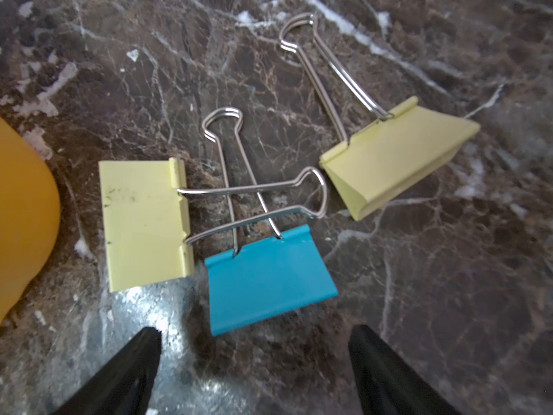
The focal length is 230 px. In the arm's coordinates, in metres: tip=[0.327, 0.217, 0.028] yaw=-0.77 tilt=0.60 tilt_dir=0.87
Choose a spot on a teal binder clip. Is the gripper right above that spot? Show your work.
Teal binder clip: at (269, 278)
Going straight down, the gripper lands at: (254, 326)
Offset right in the image ~ 0.007 m
Offset up in the image ~ 0.023 m
Image right, in the arm's axes = (cos(yaw), sin(yaw)) = (cos(-0.77), sin(-0.77)) = (0.718, -0.696)
Image up, in the arm's axes = (-sin(yaw), cos(yaw)) = (0.696, 0.718)
Move = offset right * image right + offset up * image up = 0.007 * (0.718, -0.696) + 0.023 * (0.696, 0.718) = (0.021, 0.012) m
Goal = tip + move = (0.327, 0.217) + (0.021, 0.012) = (0.348, 0.229) m
Distance to move = sqrt(0.021**2 + 0.012**2) = 0.024 m
Lined up (within 0.02 m)? 0.024 >= 0.02, so no
